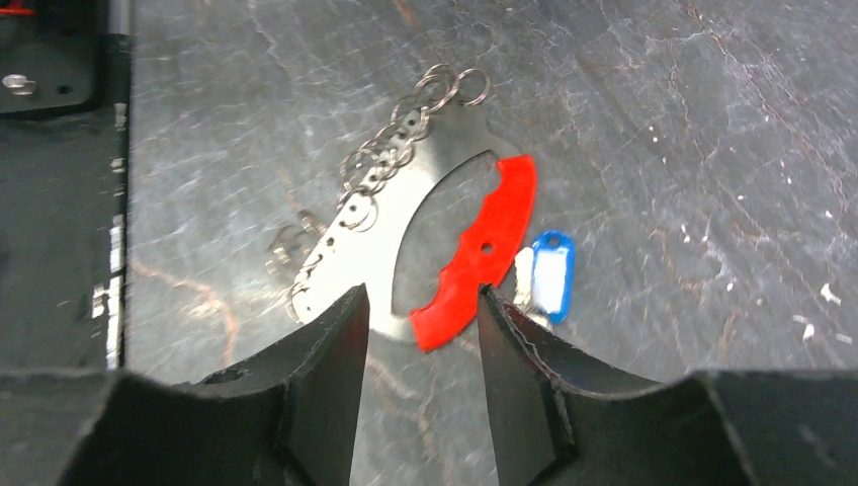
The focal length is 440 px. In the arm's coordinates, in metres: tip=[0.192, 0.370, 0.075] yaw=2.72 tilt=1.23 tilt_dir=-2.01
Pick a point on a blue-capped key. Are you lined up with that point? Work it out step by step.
Blue-capped key: pixel (552, 243)
Going straight down, the gripper lands at: (415, 324)
Offset right in the image ≈ 0.070 m
Offset up in the image ≈ 0.041 m
Image right, in the arm's axes = (cos(yaw), sin(yaw)) = (cos(2.72), sin(2.72)) = (-0.912, 0.409)
Image up, in the arm's axes = (-sin(yaw), cos(yaw)) = (-0.409, -0.912)
Move = offset right * image right + offset up * image up = 0.070 * (-0.912, 0.409) + 0.041 * (-0.409, -0.912) = (-0.081, -0.009) m
Goal = tip + move = (0.192, 0.370) + (-0.081, -0.009) = (0.111, 0.361) m
Distance to move = sqrt((-0.081)^2 + (-0.009)^2) = 0.081 m
Lined up (within 0.02 m)? 0.081 >= 0.02, so no
